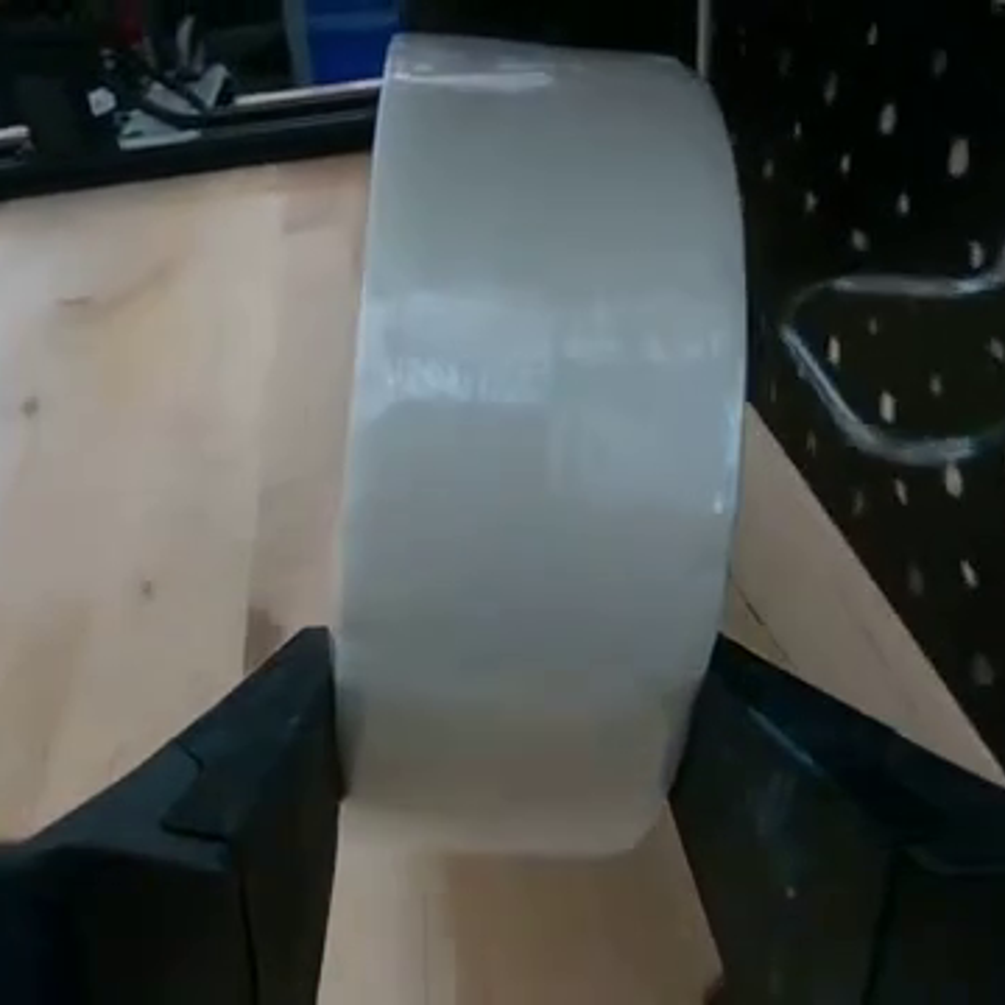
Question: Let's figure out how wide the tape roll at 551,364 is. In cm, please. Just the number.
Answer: 3.5

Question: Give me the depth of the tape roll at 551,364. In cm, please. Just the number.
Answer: 8.3

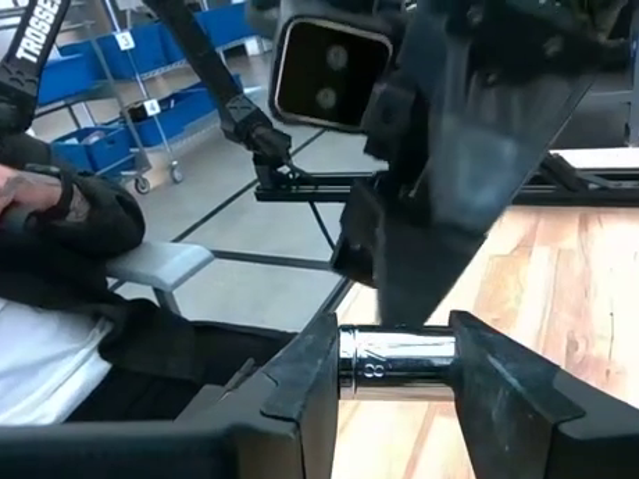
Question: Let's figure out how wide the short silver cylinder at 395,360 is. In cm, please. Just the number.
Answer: 1.5

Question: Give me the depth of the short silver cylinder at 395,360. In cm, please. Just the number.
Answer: 9.2

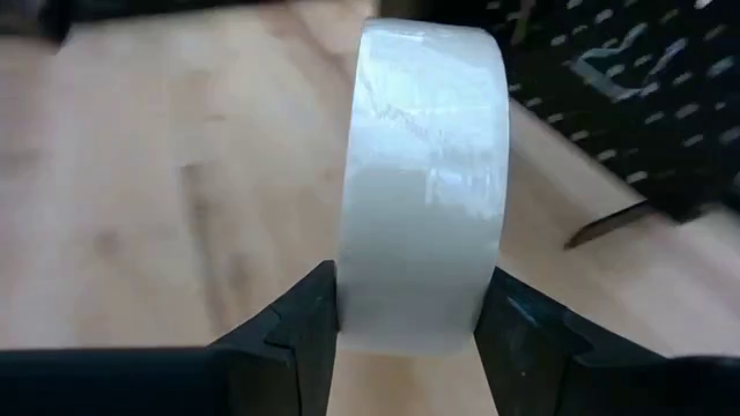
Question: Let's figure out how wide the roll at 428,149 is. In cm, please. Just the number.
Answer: 3.5

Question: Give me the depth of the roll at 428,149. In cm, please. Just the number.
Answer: 8.3

